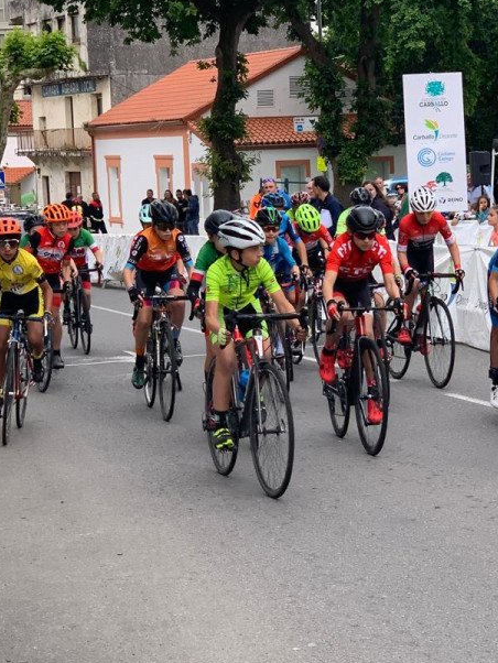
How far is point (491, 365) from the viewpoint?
12.7m

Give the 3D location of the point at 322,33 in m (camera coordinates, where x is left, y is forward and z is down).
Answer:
(-2.50, 51.94, -10.14)

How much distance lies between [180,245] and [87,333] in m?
6.03

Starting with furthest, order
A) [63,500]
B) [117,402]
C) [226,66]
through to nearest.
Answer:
1. [226,66]
2. [117,402]
3. [63,500]

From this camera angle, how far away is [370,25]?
43245 mm

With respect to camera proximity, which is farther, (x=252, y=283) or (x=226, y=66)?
(x=226, y=66)

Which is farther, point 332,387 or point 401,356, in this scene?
point 401,356

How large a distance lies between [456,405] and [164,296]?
2.81m

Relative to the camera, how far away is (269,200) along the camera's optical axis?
14645mm

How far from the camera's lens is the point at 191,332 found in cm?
2217

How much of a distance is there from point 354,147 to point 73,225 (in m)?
28.0

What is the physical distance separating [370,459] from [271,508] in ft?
5.55

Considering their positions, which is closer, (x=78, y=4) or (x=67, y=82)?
(x=78, y=4)

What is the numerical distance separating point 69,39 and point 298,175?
72.5ft

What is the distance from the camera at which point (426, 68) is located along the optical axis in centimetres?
4551

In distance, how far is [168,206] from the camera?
1317 centimetres

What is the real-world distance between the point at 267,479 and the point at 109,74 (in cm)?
6355

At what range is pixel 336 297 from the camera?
460 inches

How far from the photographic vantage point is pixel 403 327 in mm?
15035

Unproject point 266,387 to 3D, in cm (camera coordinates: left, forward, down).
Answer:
(-11, 987, 36)

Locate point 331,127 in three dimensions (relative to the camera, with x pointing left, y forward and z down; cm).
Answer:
(-244, 4516, -606)

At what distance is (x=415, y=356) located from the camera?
17.8 meters

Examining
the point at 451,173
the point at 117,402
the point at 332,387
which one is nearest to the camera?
the point at 332,387
